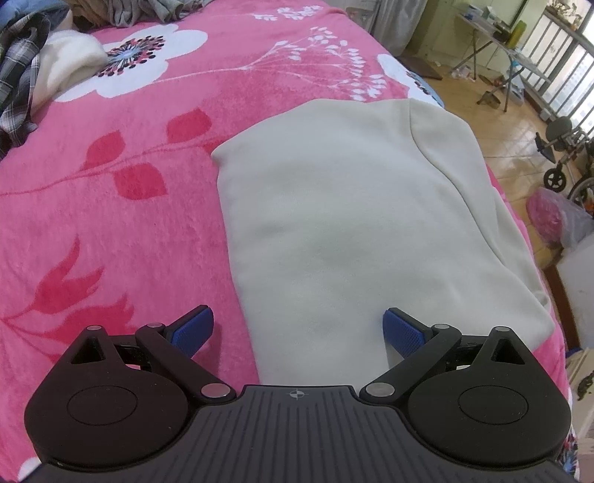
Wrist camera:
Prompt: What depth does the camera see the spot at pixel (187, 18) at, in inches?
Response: 14.3 inches.

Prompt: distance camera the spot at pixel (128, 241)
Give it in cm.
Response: 18.6 centimeters.

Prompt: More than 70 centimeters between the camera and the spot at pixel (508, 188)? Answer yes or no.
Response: Yes.

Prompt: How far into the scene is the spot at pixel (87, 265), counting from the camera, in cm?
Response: 17.2 centimeters.

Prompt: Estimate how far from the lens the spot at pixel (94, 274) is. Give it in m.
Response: 0.170 meters.

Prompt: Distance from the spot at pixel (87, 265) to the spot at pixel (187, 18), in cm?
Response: 48.4 centimeters.

